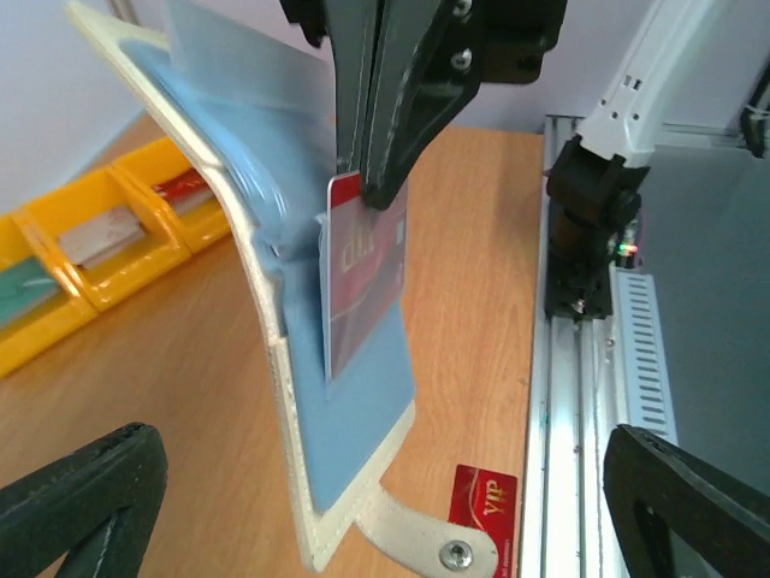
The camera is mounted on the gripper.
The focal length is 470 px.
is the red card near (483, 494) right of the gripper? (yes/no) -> yes
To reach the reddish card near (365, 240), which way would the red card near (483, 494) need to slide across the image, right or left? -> left
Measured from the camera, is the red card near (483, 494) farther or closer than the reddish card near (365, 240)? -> farther
